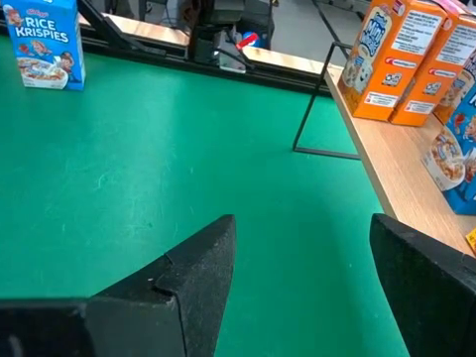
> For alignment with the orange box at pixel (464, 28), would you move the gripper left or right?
right
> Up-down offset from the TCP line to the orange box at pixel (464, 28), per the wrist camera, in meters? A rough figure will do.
up 0.08 m
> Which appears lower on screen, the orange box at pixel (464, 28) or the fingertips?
the fingertips
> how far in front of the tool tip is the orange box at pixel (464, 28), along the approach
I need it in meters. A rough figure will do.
~0.23 m
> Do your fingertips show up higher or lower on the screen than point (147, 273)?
higher
